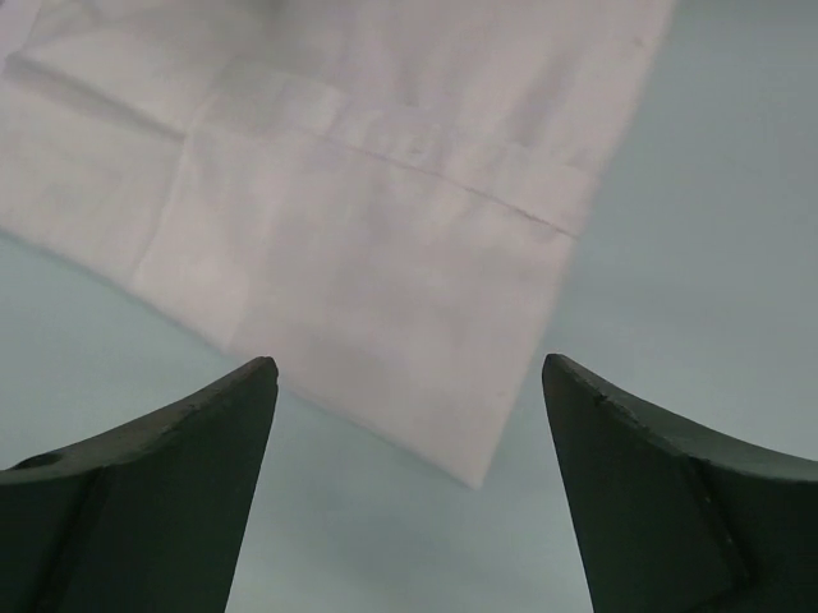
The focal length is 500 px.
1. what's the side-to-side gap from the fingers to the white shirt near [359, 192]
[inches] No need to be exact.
left: 1 inch
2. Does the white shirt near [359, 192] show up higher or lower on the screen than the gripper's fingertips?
higher
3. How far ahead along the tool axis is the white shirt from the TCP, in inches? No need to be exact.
around 5 inches
